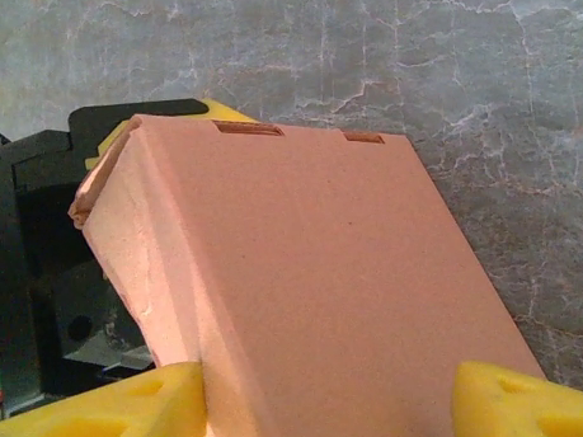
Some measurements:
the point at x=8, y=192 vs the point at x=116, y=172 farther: point at x=8, y=192
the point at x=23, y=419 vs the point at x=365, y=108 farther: point at x=365, y=108
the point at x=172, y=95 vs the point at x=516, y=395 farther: point at x=172, y=95
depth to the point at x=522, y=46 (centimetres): 13.6
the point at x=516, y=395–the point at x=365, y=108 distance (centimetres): 12.7
